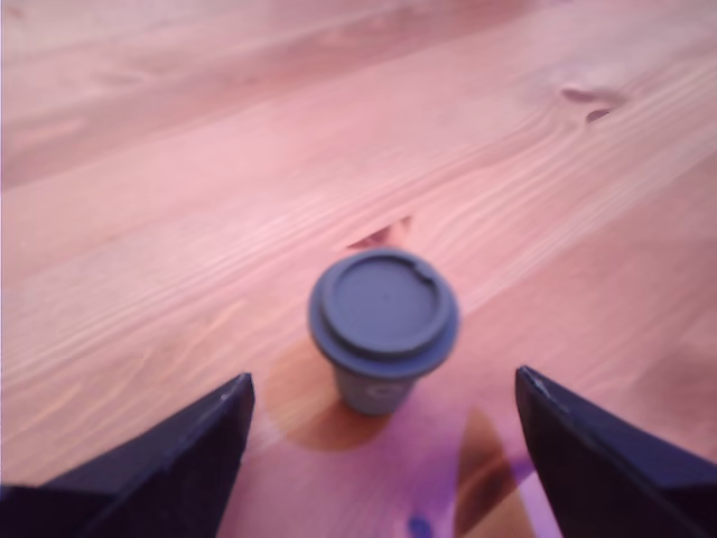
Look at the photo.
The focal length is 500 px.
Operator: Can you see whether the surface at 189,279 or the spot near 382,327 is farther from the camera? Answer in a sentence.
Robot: Of the surface at 189,279 and the spot near 382,327, the camera is farther from the surface at 189,279.
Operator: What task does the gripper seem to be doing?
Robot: It seems to be approaching the cup with its jaws open, probably to pick it up.
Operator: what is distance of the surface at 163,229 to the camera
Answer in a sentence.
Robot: Along the camera's viewing axis, the surface at 163,229 is 18.2cm out.
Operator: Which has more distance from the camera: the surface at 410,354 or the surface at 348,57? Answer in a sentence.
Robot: Depth comparison of the surface at 348,57 and the surface at 410,354: the farther is the surface at 348,57.
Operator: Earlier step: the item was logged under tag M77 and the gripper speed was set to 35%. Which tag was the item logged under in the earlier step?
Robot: M77
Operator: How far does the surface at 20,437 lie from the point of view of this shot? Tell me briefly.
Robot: The camera is separated from the surface at 20,437 by 13.2cm.
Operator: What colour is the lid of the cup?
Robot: Dark bluish grey
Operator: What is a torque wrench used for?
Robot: It is used to tighten a bolt or nut to a set amount of turning force.
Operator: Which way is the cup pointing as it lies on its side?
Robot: The cup isn't lying on its side; it is standing upright.
